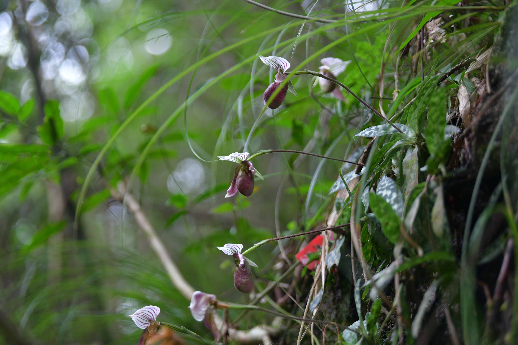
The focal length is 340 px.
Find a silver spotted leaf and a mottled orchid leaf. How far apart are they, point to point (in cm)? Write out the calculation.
Silver spotted leaf: pixel (384, 130), depth ≈ 50.9 cm
Mottled orchid leaf: pixel (424, 309), depth ≈ 35.0 cm
Gap across the image ≈ 20.2 cm
Depth gap = 50.9 - 35.0 = 15.9 cm
Total distance = √(gap across the image² + depth gap²) = √(20.2² + 15.9²) = 25.7 cm
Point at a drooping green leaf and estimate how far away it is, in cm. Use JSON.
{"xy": [435, 120], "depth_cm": 41.3}
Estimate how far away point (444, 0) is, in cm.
51.8
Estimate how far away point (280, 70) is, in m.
0.56
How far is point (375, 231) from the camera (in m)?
0.50
